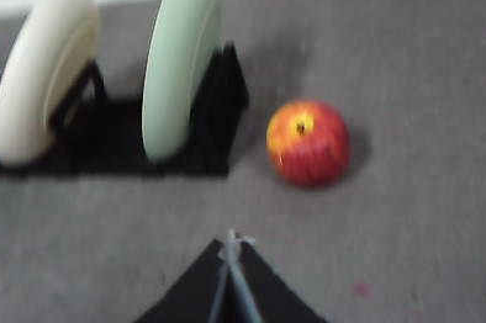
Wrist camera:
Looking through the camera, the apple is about 45.1 cm away.
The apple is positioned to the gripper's right.
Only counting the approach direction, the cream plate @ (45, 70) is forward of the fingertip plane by 35.7 cm.
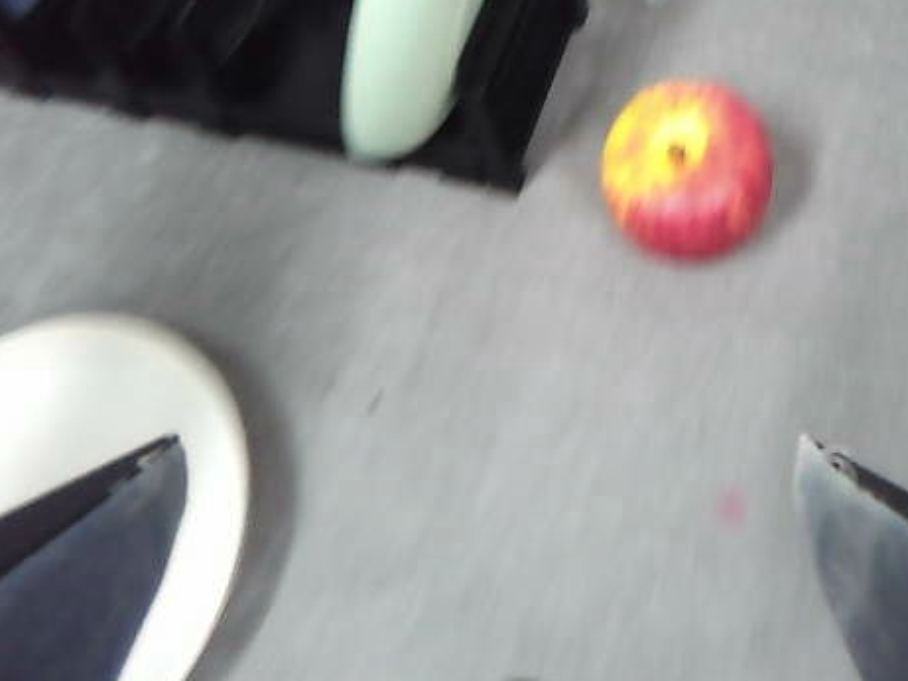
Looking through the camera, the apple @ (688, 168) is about 35.0 cm away.
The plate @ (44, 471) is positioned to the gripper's left.
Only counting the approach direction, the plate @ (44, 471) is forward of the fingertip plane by 24.1 cm.
